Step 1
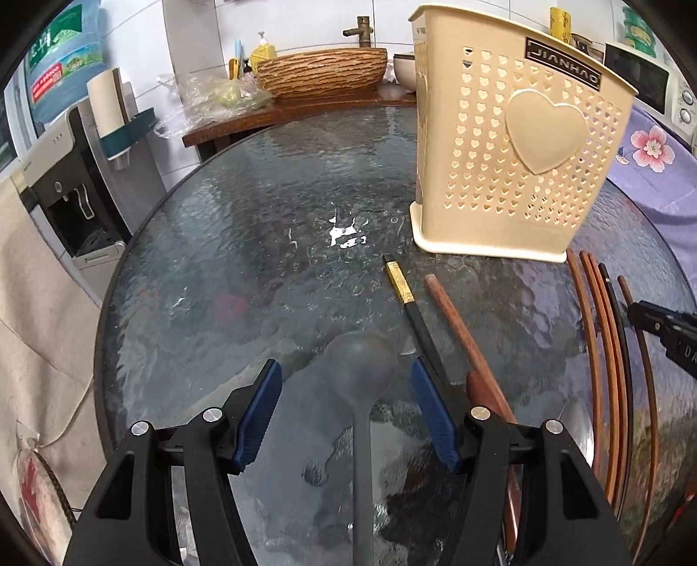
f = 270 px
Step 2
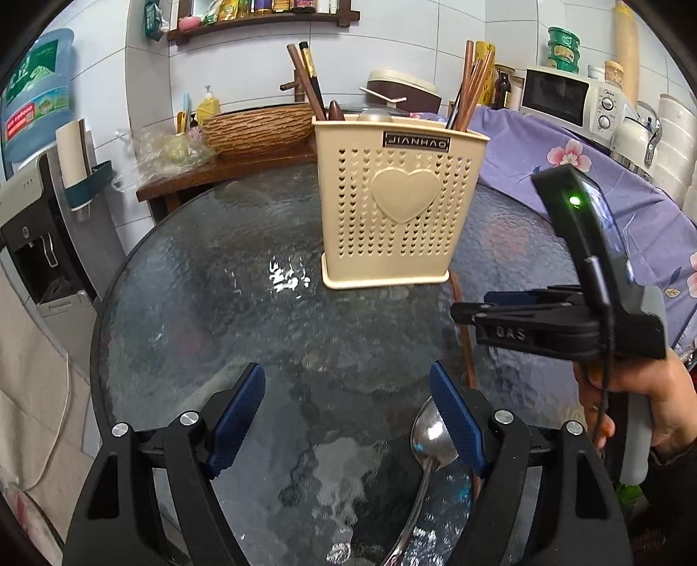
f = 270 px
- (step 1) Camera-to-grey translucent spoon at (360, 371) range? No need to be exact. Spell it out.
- Thirteen centimetres.
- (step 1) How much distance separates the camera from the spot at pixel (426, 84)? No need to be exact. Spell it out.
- Ten centimetres.
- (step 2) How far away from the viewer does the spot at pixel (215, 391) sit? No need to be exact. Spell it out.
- Eighteen centimetres.
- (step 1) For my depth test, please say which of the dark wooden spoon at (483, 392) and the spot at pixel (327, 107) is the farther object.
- The spot at pixel (327, 107).
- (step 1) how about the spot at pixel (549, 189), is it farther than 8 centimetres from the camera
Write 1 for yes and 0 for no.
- 1
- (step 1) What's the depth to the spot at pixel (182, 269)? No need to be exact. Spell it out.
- Nineteen centimetres.
